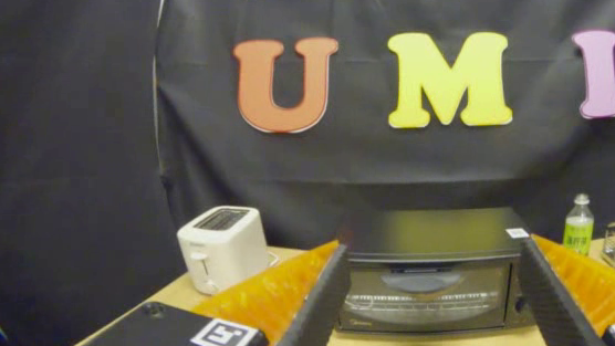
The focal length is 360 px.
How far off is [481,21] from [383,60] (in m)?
0.31

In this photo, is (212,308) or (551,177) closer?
(212,308)

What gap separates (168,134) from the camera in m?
1.14

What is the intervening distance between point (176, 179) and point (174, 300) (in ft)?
1.89

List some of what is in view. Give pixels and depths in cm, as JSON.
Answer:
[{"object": "white pop-up toaster", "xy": [222, 247], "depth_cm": 69.3}, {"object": "small green bottle", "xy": [577, 224], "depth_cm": 57.3}, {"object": "black toaster oven", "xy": [430, 272], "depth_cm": 49.5}]

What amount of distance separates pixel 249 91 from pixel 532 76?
83.9 cm

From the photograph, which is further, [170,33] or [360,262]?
[170,33]

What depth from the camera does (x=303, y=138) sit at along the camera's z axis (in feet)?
3.38

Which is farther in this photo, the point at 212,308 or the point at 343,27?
the point at 343,27

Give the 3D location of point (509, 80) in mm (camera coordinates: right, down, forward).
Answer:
(549, -287, 834)

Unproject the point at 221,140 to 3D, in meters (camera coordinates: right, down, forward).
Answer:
(-0.273, -0.100, 1.095)

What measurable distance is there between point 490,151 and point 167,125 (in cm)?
102.1

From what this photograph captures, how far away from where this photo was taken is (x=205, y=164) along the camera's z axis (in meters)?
1.13

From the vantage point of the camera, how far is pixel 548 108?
0.81 m

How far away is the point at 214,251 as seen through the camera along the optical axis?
69.7 centimetres

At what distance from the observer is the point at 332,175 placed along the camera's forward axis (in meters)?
1.03

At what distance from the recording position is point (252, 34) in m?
1.02

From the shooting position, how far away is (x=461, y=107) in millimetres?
900
